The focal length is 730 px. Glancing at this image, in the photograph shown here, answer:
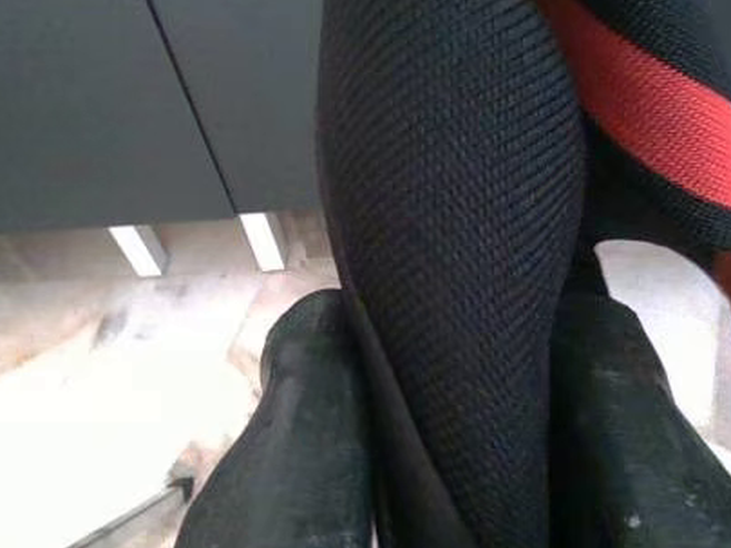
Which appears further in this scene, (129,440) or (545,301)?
(129,440)

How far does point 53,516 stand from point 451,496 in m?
0.924

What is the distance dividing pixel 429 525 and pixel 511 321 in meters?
0.019

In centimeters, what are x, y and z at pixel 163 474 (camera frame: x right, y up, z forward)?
(-24.3, -24.3, 87.1)

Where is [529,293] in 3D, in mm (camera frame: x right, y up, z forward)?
(14, -2, 61)

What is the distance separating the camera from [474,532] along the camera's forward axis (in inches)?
2.38

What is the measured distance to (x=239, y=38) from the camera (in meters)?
0.648

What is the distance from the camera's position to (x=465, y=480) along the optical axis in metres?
0.060

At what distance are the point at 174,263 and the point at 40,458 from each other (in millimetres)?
326

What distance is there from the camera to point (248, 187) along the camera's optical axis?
31.73 inches

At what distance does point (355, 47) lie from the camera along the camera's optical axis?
0.064 metres

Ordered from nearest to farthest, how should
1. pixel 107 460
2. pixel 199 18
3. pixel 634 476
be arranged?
pixel 634 476
pixel 199 18
pixel 107 460

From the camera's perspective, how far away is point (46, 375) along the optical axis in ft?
3.253

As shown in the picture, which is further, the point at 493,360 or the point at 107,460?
the point at 107,460

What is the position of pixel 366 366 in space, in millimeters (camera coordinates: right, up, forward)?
(0, -9, 68)

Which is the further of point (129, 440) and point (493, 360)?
point (129, 440)

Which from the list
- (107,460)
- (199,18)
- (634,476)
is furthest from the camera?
(107,460)

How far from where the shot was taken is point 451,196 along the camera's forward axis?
0.061m

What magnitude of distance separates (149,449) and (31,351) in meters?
0.258

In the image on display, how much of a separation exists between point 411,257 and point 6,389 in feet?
3.473

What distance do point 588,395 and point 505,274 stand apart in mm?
16

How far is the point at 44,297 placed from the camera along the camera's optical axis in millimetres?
1079

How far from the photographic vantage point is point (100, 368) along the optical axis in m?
0.983
